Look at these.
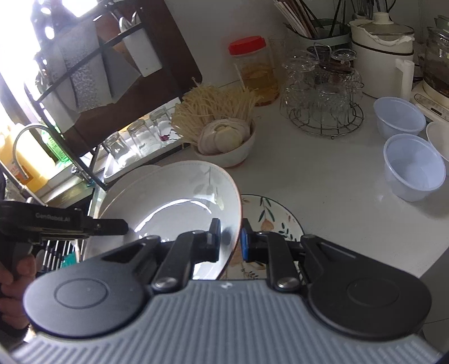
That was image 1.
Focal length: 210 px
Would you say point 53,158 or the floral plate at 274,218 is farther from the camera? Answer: I'd go with point 53,158.
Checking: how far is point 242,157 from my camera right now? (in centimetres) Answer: The depth is 34.3cm.
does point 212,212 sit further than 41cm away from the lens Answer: no
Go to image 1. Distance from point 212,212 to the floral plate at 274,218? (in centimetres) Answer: roughly 13.1cm
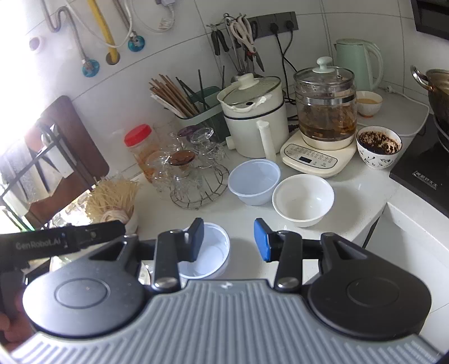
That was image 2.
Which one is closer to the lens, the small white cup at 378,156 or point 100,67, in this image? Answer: The nearer one is the small white cup at 378,156.
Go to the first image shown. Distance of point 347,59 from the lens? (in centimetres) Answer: Roughly 31.2cm from the viewpoint.
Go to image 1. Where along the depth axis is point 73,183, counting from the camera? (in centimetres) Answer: I'd estimate 57.4cm.
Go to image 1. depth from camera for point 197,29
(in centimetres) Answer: Point 197,29 sits about 42.7cm away.
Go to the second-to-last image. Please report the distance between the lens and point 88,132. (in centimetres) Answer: About 44.2cm.
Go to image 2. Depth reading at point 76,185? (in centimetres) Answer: It's 51.4cm away.
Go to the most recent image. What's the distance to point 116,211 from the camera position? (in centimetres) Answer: Maybe 41.6cm.
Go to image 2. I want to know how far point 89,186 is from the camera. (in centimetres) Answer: The camera is 48.3cm from point 89,186.
